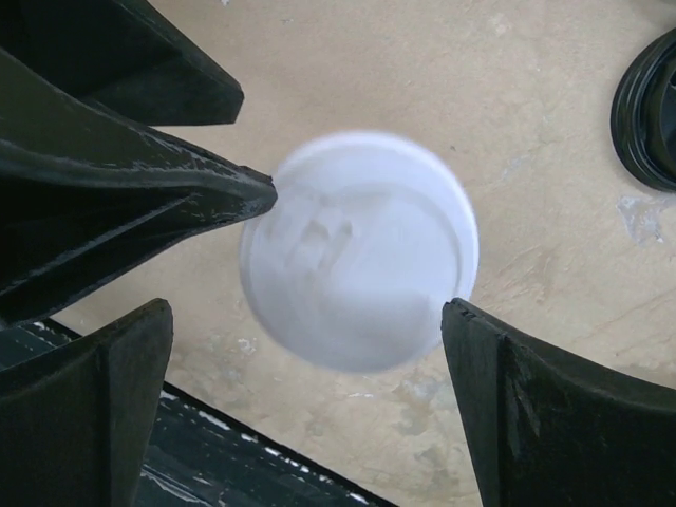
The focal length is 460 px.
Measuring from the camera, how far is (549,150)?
270mm

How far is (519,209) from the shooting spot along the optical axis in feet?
0.911

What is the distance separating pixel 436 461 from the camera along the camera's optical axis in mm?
318

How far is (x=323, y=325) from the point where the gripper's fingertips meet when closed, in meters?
0.017

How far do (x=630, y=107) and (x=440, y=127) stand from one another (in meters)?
0.097

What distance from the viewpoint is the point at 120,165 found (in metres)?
0.080

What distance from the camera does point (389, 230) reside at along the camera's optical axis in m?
0.154

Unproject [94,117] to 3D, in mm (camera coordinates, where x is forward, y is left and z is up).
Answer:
(78, 43, 24)

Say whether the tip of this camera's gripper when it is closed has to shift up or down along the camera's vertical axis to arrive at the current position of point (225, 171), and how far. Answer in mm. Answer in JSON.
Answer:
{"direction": "up", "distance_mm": 38}

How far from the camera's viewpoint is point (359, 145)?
145mm

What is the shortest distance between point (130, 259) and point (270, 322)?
0.057 metres

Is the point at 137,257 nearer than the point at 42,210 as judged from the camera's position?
No

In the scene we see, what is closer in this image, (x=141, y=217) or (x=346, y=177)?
(x=141, y=217)

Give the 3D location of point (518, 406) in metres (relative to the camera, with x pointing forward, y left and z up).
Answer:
(0.097, -0.038, -0.032)

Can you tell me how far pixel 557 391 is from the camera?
8.2 cm

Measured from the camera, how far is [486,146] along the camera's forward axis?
27.0cm

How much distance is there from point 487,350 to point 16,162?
0.104m

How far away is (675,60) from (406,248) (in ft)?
0.625

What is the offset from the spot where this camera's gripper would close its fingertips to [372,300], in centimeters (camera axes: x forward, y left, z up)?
(1.2, -2.2, 0.1)

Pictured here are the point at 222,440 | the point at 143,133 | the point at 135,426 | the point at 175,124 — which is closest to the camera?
the point at 143,133

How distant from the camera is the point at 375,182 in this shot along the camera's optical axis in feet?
0.489

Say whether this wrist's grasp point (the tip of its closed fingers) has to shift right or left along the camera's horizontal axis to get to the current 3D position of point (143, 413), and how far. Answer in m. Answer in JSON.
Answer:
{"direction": "left", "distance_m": 0.042}

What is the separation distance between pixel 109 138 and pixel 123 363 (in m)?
0.055

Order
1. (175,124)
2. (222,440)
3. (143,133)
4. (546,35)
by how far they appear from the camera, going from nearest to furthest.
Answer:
(143,133)
(175,124)
(546,35)
(222,440)

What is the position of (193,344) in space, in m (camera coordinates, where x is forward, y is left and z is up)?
(0.300, 0.097, -0.061)

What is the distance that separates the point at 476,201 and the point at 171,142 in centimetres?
21.3

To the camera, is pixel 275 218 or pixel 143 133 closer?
pixel 143 133
